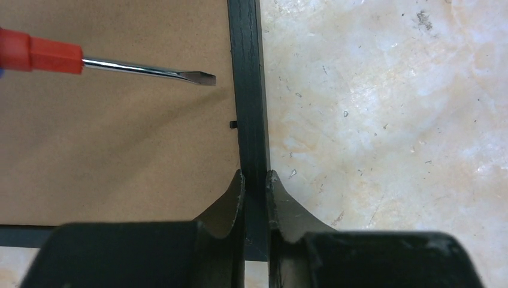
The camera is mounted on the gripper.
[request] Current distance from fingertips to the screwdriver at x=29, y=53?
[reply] Around 0.112 m to the screwdriver at x=29, y=53.
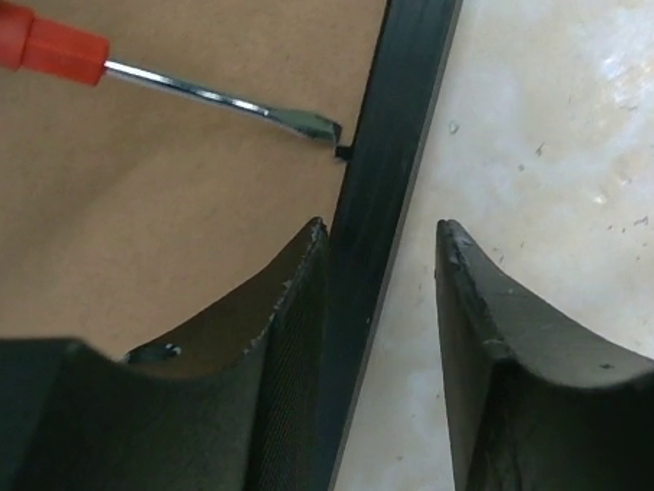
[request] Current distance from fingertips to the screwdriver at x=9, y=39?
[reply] Around 0.088 m to the screwdriver at x=9, y=39.
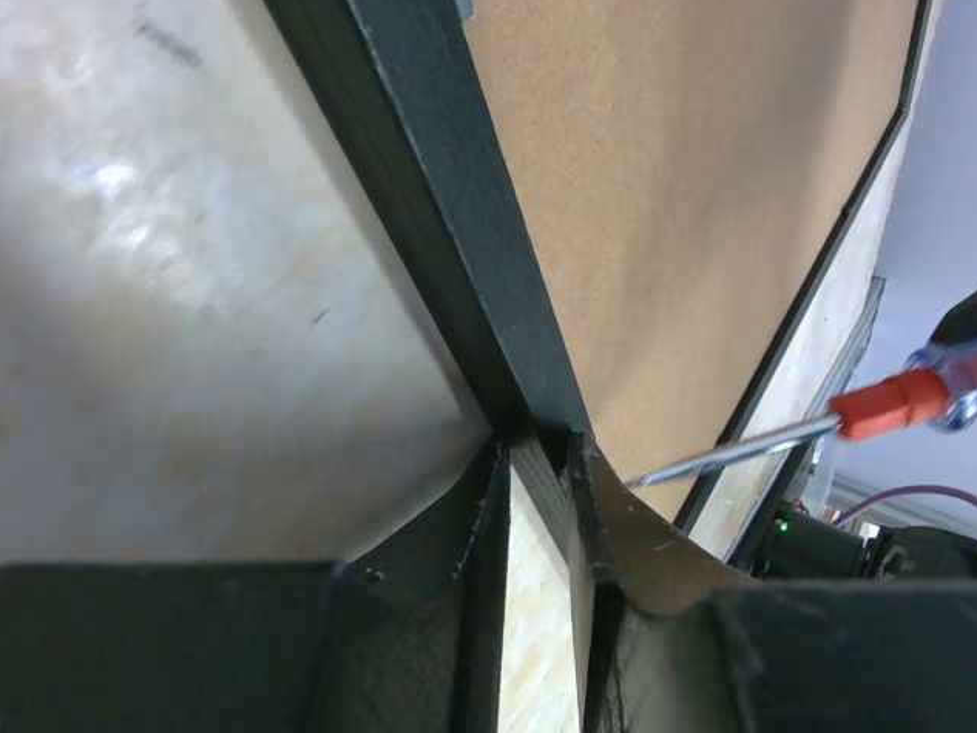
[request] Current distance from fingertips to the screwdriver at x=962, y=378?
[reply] Around 0.096 m to the screwdriver at x=962, y=378.
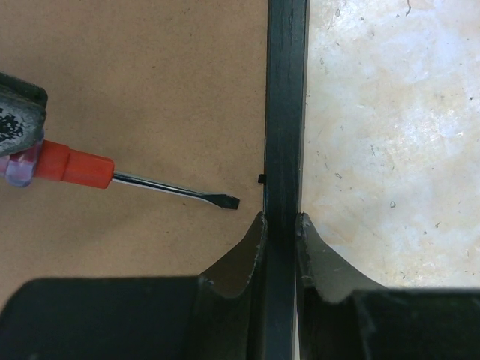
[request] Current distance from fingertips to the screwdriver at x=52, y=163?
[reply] Around 0.091 m to the screwdriver at x=52, y=163.
